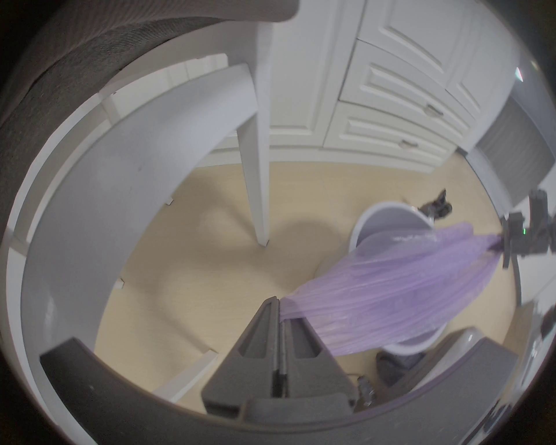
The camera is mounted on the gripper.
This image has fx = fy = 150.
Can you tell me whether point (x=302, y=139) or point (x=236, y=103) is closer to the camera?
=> point (x=236, y=103)
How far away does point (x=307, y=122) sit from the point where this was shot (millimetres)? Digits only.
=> 409
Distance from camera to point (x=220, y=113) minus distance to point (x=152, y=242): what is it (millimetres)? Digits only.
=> -324
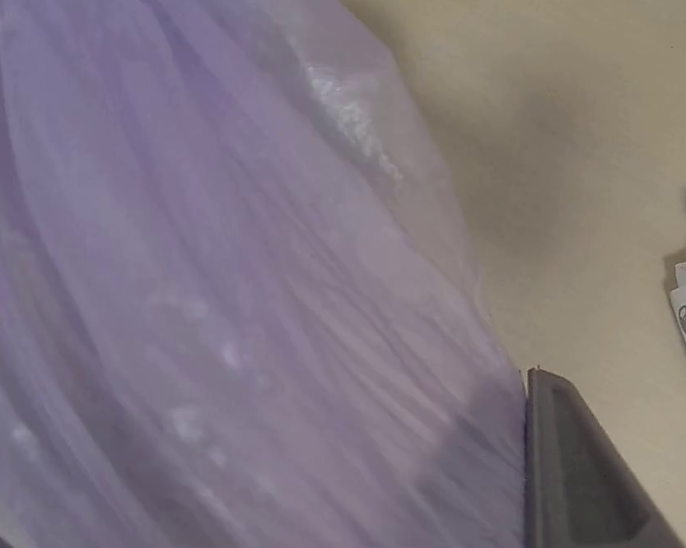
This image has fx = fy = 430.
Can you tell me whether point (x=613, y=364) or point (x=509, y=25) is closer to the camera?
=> point (x=613, y=364)
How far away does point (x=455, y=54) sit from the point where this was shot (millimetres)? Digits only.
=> 379
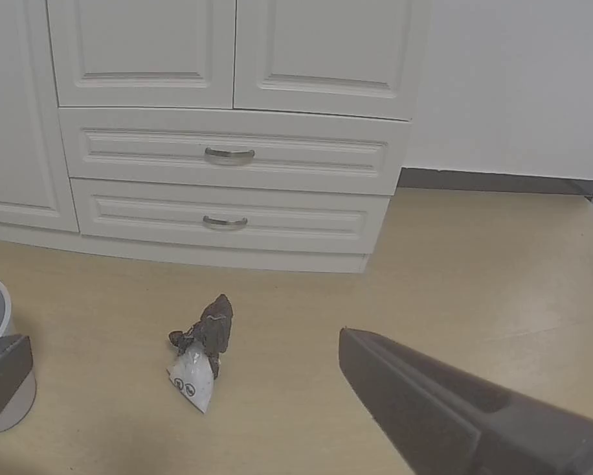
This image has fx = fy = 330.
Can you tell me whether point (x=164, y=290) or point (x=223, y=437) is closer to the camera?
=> point (x=223, y=437)
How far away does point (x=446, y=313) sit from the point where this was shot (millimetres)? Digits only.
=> 924
